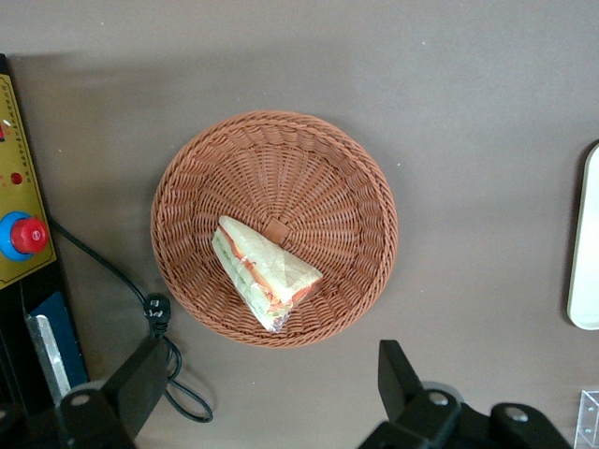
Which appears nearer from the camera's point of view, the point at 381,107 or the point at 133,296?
the point at 381,107

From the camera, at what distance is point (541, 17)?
0.41 meters

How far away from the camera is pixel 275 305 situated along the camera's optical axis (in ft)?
1.23

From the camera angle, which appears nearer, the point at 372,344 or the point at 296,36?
the point at 296,36

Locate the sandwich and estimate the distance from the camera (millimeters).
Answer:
(265, 271), 392 millimeters

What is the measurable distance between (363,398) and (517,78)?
18.97 inches

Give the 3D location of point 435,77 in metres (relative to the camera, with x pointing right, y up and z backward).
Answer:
(0.157, 0.179, -0.424)

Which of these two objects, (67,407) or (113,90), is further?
(113,90)

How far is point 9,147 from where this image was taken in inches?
16.37

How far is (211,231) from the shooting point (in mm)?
471

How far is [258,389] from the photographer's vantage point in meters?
0.55

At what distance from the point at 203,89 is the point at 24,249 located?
0.905 feet

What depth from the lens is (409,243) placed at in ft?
1.58

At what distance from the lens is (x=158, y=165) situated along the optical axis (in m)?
0.46

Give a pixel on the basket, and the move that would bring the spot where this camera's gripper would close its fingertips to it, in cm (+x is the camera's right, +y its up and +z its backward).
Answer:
(309, 159), offset (2.1, 13.7, -27.7)

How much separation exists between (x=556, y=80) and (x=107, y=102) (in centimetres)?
53.6

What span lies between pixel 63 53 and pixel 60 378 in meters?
0.39

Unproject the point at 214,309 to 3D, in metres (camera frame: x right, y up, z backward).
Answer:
(-0.113, -0.104, -0.471)

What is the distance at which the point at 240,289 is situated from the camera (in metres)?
0.41
